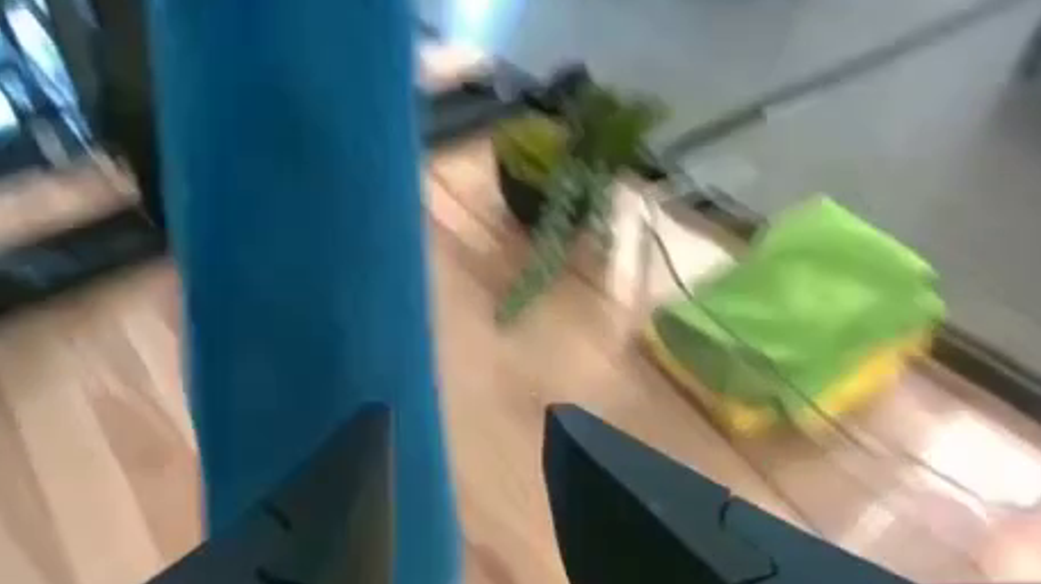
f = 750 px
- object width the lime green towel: 4 in
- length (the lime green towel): 6 in
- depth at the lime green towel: 18 in
